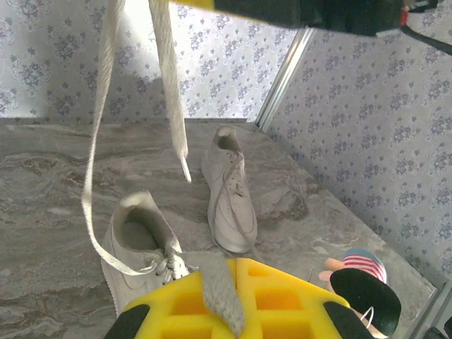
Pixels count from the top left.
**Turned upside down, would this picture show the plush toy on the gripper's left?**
Yes.

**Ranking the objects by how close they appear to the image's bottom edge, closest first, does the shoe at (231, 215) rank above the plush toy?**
No.

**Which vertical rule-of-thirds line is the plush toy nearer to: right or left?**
Right.

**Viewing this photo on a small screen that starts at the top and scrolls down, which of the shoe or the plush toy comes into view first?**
The shoe.

